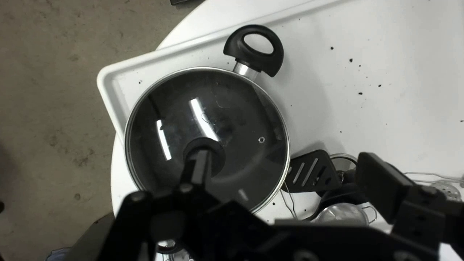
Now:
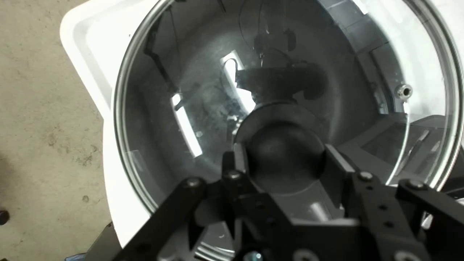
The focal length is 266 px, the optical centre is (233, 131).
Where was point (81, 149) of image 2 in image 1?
[79, 151]
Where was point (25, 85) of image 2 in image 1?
[37, 91]
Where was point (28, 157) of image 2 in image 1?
[30, 154]
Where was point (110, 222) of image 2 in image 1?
[97, 219]
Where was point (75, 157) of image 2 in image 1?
[72, 158]
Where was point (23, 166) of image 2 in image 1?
[24, 162]
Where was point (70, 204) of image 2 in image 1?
[63, 200]
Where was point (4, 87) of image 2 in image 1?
[17, 91]
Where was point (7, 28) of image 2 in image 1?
[27, 42]
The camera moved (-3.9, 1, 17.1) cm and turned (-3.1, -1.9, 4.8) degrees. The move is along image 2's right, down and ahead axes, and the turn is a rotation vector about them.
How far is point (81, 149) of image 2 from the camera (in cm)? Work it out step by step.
In image 1: (79, 151)
Lens distortion: small
Without the rotation = (79, 151) rotated by (3.1, 1.9, -4.8) degrees = (93, 149)
Disparity in x = 93 - 81 = 12 px
Pixels from centre = 93 - 233 = -140 px
Depth = (focal length × move right - pixels from centre × move ahead) / disparity = (266 × (-3.9) - (-140) × 17.1) / 12 = (-1037.4 - (-2394)) / 12 = 1356.6 / 12 = 113.0 cm
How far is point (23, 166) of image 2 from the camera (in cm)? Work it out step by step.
In image 1: (24, 162)
Lens distortion: small
Without the rotation = (24, 162) rotated by (3.1, 1.9, -4.8) degrees = (42, 163)
Disparity in x = 42 - 23 = 19 px
Pixels from centre = 42 - 233 = -191 px
Depth = (focal length × move right - pixels from centre × move ahead) / disparity = (266 × (-3.9) - (-191) × 17.1) / 19 = (-1037.4 - (-3266.1)) / 19 = 2228.7 / 19 = 117.3 cm
